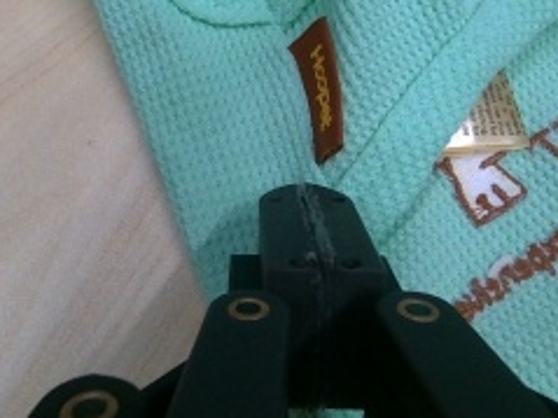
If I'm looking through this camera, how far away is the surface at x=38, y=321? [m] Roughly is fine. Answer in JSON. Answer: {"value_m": 0.11}
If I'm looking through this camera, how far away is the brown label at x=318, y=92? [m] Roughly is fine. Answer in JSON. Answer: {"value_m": 0.12}
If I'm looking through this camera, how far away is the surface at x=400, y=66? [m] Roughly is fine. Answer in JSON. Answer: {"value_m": 0.12}
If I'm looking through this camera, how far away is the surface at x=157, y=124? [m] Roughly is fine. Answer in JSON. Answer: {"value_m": 0.12}
